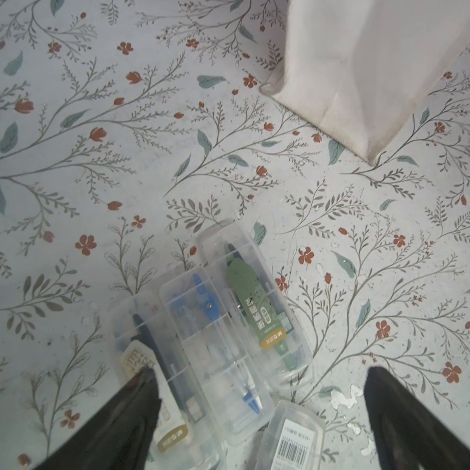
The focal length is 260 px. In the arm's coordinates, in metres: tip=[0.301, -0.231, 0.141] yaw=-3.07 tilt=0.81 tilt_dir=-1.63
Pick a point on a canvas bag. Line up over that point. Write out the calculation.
Canvas bag: at (370, 53)
Where the gripper would land: (249, 352)
Offset right in the image ~ 0.089 m
Offset up in the image ~ 0.217 m
Image right, in the arm's axes = (cos(yaw), sin(yaw)) = (cos(-3.07), sin(-3.07)) = (-0.997, -0.072)
Image up, in the arm's axes = (-sin(yaw), cos(yaw)) = (0.072, -0.997)
Move = offset right * image right + offset up * image up = 0.089 * (-0.997, -0.072) + 0.217 * (0.072, -0.997) = (-0.073, -0.223) m
Goal = tip + move = (0.301, -0.231) + (-0.073, -0.223) = (0.228, -0.454) m
Length of the move = sqrt((-0.073)**2 + (-0.223)**2) = 0.235 m
Lined up before moving (within 0.02 m)? 0.235 >= 0.02, so no
